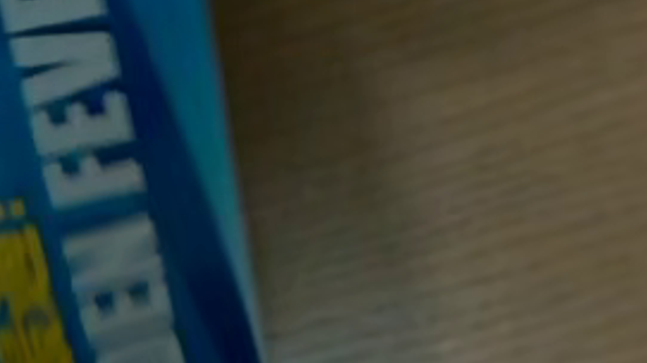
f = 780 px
Q1. How distant is pixel [631, 161] from pixel [490, 127]?
Options: 7 centimetres | 3 centimetres
A1. 3 centimetres

Q2. What's the z-distance of pixel [225, 108] from the camera?
Options: 10 centimetres | 15 centimetres
A2. 15 centimetres

Q3. What distance separates pixel [524, 199] from pixel [259, 292]?
Options: 6 centimetres | 4 centimetres
A3. 6 centimetres

